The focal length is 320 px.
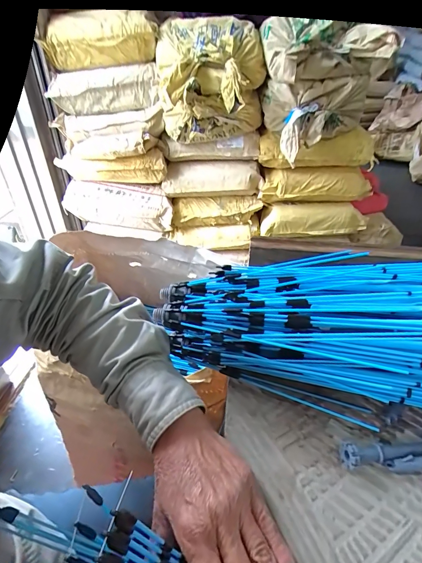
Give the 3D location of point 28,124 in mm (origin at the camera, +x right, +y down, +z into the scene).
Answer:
(-674, -578, 1150)

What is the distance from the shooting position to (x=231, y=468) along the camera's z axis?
254 mm

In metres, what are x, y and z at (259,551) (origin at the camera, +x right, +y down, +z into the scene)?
(0.033, 0.186, 0.221)

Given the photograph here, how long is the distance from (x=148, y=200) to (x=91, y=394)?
36.40 inches

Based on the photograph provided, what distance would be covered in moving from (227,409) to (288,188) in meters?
1.04

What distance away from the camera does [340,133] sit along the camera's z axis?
1135mm

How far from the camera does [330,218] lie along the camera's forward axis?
124.7 cm

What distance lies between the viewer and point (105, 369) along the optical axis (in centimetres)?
29.9

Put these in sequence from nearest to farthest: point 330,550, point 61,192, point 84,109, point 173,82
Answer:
point 330,550 → point 173,82 → point 84,109 → point 61,192

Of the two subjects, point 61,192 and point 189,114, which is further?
point 61,192

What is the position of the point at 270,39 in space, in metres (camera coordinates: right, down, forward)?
(0.195, -0.792, 1.019)

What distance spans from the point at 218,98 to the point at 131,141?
348mm

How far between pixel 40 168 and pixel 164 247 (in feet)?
2.89

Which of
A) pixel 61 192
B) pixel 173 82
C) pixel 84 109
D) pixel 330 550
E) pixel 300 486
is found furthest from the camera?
pixel 61 192

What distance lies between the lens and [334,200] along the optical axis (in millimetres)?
1270

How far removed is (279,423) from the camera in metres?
0.31

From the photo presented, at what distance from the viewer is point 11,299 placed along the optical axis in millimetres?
265

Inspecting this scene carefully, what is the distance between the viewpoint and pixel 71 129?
116.3cm

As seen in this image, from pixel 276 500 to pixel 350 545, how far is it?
0.190 ft

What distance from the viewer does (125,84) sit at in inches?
42.63

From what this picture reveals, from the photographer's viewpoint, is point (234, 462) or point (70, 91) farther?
point (70, 91)

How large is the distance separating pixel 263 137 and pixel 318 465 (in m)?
1.15

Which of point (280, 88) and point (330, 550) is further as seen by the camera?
point (280, 88)
